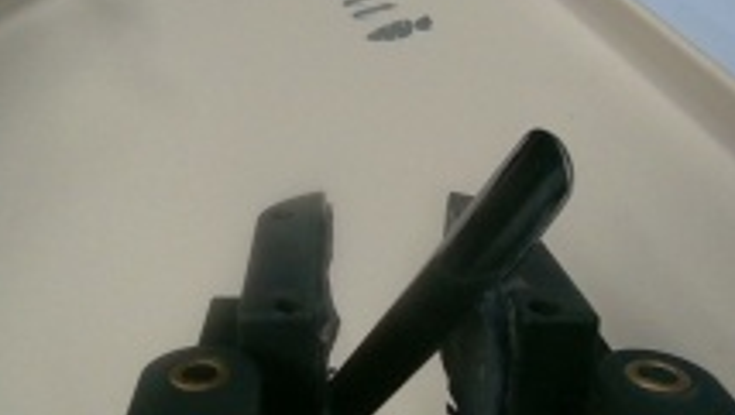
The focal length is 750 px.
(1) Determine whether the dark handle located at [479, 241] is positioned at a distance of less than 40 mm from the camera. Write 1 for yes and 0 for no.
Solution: 0
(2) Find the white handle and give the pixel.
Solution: no white handle visible
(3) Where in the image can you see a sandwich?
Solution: not in this picture
